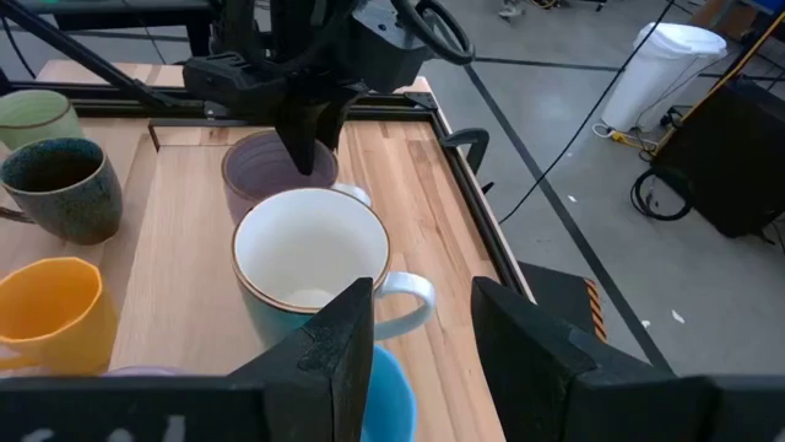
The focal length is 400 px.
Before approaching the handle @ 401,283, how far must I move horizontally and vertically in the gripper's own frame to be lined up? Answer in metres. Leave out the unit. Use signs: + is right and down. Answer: (-0.003, 0.069)
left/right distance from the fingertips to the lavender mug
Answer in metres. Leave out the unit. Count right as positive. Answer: -0.113
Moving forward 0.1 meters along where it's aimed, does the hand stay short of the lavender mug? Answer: Yes
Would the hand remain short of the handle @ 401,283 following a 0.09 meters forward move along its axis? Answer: Yes
